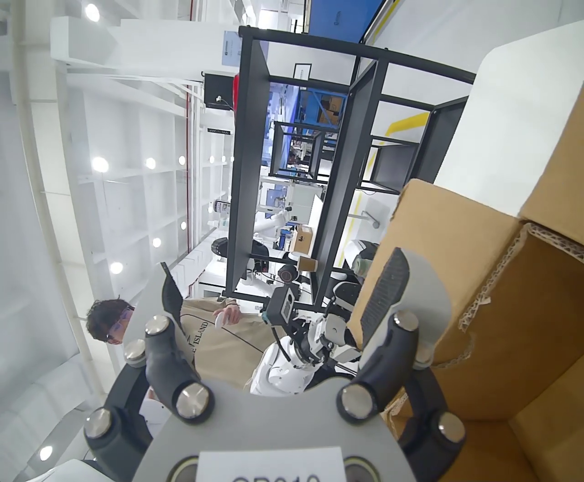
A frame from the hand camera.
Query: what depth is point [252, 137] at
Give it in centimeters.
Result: ~69.8 cm
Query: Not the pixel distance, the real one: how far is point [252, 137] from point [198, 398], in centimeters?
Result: ~74.2 cm
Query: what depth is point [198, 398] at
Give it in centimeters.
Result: ~6.3 cm
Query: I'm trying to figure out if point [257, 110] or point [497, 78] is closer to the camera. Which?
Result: point [497, 78]
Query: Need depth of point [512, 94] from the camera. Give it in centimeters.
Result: ~29.3 cm
